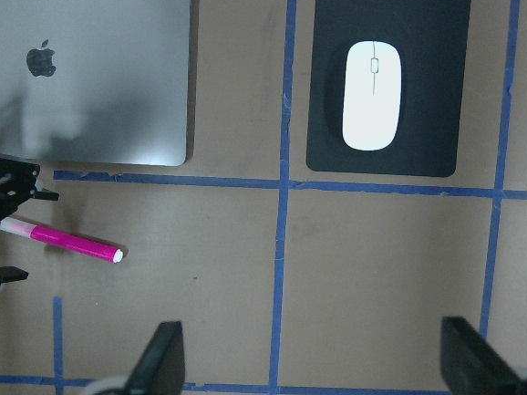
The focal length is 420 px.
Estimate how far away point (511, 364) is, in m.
0.494
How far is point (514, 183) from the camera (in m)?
0.470
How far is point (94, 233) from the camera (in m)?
0.468
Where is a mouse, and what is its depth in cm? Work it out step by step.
Position in the image: (372, 93)
Endpoints: (368, 151), (375, 41)
Apparent span = sqrt((375 - 368)^2 + (151 - 41)^2) = 110 px
Actual span: about 11.2 cm
Distance = focal length * actual span / apparent span = 420 * 11.2 / 110 = 42.8 cm
